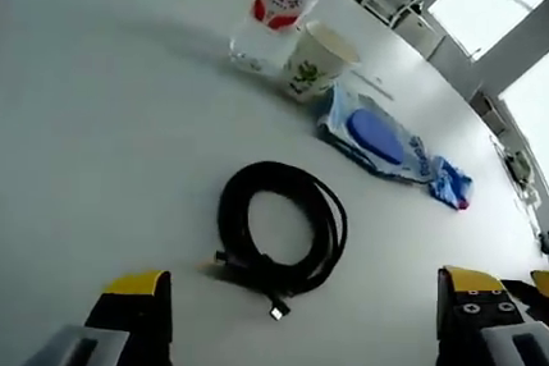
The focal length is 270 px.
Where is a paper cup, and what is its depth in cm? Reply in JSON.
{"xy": [324, 54], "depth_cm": 25.8}
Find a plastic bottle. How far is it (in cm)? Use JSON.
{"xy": [264, 36], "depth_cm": 25.4}
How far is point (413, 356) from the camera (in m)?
0.208
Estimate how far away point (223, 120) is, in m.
0.237
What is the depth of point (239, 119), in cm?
25.0
